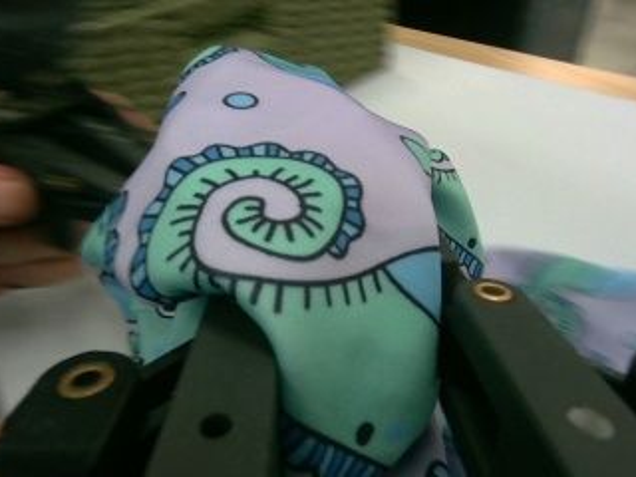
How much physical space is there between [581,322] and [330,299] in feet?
0.617

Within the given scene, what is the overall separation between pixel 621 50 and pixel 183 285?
2.693 meters

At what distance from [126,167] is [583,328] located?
22.1 centimetres

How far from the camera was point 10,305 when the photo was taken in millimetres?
275

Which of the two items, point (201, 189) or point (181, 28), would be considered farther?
point (181, 28)

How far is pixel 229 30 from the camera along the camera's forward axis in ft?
1.090

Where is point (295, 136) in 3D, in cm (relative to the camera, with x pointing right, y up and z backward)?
(-0.5, 2.0, -8.4)

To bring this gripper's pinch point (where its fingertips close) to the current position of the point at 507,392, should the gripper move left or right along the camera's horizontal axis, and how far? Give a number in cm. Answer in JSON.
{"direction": "right", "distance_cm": 1.8}

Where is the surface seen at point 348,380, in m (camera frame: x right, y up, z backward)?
(0.005, -0.023, -0.071)

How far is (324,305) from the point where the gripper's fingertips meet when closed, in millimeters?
43

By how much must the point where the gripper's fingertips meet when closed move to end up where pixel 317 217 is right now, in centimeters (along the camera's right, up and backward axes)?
(-0.7, 1.0, 3.7)

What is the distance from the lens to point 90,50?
27.8cm

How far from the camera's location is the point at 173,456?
0.152ft

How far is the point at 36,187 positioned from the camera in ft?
0.493

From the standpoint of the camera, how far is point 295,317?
0.068 m

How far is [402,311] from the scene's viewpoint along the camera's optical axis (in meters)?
0.077

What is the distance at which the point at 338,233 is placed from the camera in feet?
0.247

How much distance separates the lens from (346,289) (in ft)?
0.239

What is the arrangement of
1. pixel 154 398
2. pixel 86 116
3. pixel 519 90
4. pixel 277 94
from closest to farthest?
pixel 154 398, pixel 277 94, pixel 86 116, pixel 519 90

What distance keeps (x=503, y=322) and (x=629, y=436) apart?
0.074 ft

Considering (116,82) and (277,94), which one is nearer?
(277,94)

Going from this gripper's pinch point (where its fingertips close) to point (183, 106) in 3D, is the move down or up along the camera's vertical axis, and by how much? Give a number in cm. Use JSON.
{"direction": "up", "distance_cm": 3.4}

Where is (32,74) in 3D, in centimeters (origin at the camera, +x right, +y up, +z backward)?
(-11.4, 6.6, -17.0)

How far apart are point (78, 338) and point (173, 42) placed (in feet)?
0.696

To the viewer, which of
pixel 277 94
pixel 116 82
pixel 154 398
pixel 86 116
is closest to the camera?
pixel 154 398

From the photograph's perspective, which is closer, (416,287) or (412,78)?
(416,287)
